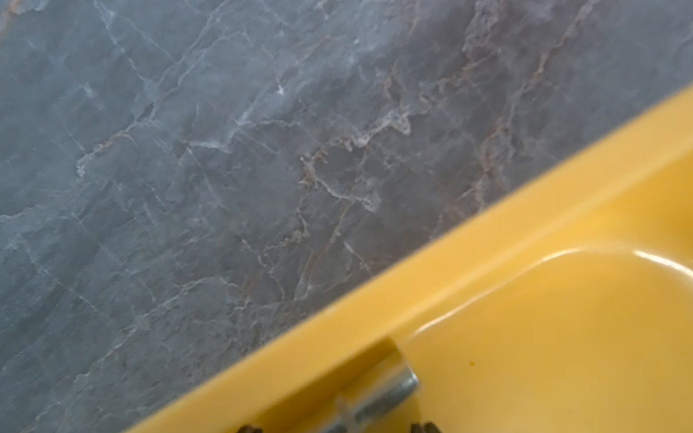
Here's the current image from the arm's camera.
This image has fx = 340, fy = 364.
the point at (89, 37) depth from viewpoint - 4.9in
the point at (145, 370) to the point at (306, 54) straight line - 4.3in
sensor-to-point at (145, 370) distance - 4.1in
distance from camera to the point at (620, 372) - 3.7in
the point at (14, 73) z-depth - 4.9in
the point at (515, 115) / the point at (89, 37) distance - 5.8in
the point at (515, 115) camera range - 4.3in
the point at (306, 54) camera distance - 4.6in
